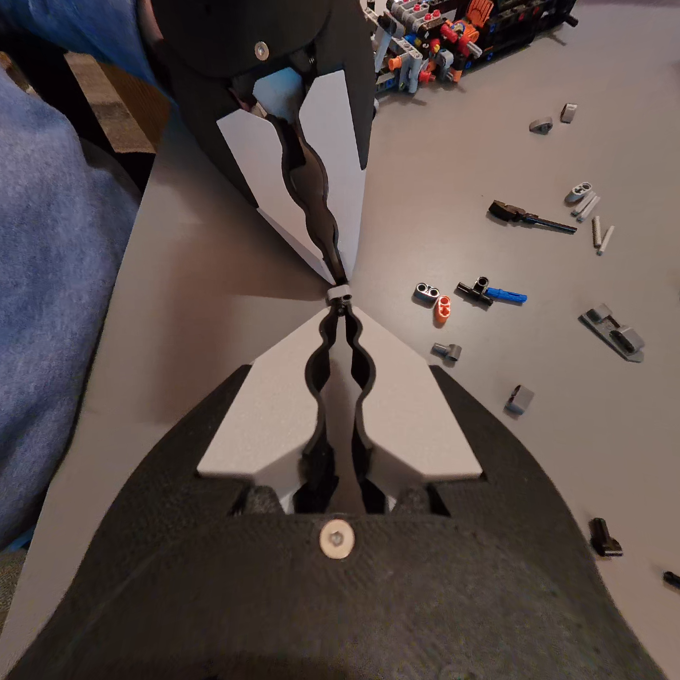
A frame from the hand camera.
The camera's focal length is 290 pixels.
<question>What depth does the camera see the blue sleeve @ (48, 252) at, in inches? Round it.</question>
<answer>~7 inches.</answer>
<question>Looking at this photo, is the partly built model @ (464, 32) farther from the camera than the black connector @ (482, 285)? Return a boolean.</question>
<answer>True</answer>
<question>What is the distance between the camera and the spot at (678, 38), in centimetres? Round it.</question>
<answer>~26 centimetres.</answer>
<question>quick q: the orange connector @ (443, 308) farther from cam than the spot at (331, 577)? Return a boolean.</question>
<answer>True</answer>
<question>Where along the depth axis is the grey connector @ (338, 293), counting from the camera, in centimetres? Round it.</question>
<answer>~19 centimetres.</answer>
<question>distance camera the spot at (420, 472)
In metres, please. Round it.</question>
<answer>~0.06 metres.</answer>
